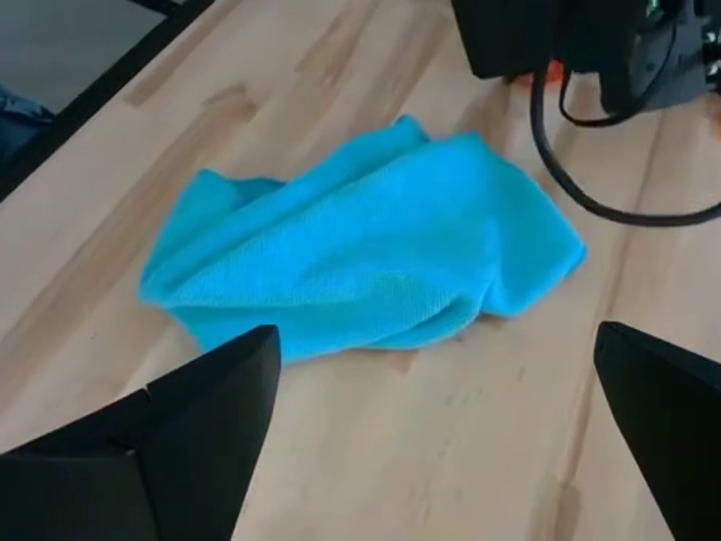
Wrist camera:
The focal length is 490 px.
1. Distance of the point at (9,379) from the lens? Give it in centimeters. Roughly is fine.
27
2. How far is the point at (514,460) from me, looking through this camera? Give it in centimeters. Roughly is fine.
25
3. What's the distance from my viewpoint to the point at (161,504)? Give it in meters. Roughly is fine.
0.07
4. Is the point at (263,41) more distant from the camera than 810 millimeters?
no
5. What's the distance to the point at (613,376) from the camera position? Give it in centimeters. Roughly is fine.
10
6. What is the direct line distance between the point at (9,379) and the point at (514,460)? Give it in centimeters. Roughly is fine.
27
